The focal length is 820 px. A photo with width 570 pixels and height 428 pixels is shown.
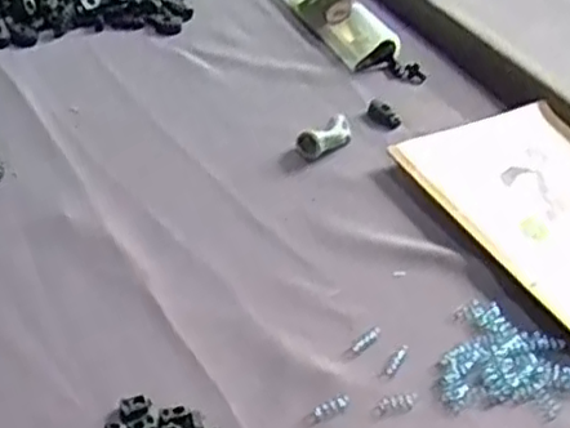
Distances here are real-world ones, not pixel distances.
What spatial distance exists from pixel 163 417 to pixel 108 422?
0.087 feet

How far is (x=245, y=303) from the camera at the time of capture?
0.47 m

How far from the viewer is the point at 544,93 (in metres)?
0.65

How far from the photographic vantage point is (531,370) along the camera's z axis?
1.473 feet

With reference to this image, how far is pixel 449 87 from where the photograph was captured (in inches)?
26.48

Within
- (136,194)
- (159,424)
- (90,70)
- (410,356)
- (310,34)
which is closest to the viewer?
(159,424)

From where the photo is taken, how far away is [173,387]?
41.9 cm

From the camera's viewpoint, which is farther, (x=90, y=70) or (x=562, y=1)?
(x=562, y=1)

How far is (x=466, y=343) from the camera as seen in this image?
463mm

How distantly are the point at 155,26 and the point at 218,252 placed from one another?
0.28m

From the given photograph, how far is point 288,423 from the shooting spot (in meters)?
0.41

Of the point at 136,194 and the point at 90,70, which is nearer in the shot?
the point at 136,194

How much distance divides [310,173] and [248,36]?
0.19m

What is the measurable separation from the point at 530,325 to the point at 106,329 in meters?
0.24

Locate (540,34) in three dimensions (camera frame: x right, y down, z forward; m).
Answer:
(0.211, -0.148, 0.692)

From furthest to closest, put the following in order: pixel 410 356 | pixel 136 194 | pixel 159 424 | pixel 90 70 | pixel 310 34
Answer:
pixel 310 34
pixel 90 70
pixel 136 194
pixel 410 356
pixel 159 424

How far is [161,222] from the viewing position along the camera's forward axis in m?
0.51

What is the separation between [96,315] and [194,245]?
78mm

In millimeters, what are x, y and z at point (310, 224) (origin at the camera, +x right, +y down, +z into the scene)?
(16, 7, 531)

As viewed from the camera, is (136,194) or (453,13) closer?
(136,194)

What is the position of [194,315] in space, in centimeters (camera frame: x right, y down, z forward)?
(-5.1, 5.7, 45.7)

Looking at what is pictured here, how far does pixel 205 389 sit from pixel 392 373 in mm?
102

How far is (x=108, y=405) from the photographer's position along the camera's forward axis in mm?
407
